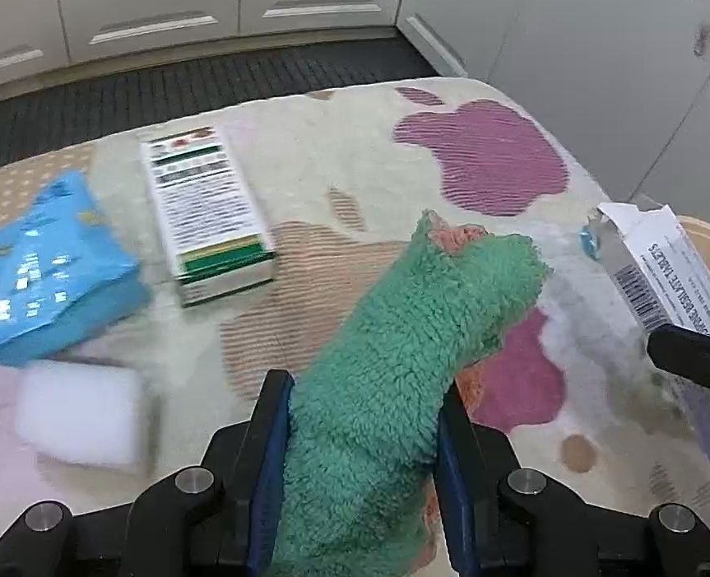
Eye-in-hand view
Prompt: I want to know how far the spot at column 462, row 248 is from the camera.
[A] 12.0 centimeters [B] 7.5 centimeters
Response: A

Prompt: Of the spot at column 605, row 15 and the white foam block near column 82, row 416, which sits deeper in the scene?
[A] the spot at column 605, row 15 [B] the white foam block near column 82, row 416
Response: A

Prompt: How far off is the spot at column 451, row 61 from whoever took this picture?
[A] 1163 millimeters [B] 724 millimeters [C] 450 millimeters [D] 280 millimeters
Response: A

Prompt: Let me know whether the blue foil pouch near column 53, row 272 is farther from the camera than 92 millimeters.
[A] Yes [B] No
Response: A

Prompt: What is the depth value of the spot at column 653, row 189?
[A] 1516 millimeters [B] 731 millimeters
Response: B

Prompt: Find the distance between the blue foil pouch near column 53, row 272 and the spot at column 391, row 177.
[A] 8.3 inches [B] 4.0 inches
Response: A

